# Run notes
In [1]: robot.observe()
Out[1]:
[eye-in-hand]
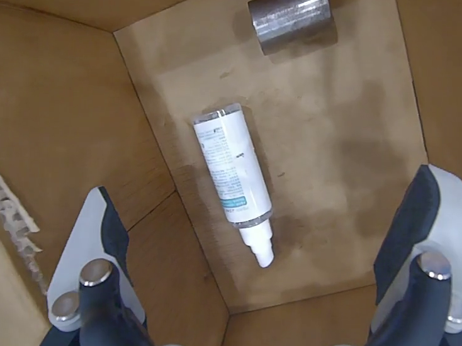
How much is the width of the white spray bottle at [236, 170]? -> 0.038 meters
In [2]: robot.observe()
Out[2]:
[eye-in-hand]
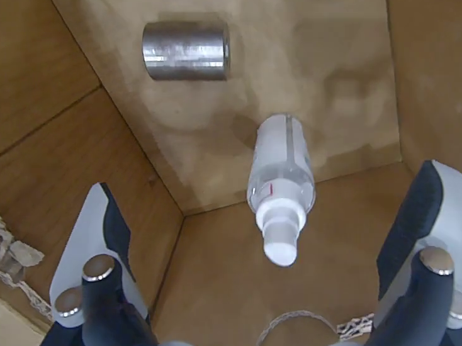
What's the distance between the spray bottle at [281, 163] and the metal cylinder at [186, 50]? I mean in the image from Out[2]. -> 0.095 meters
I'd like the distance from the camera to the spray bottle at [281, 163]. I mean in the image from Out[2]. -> 0.180 meters
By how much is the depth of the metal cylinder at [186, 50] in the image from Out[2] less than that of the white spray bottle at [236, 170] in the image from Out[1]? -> 0.041 meters
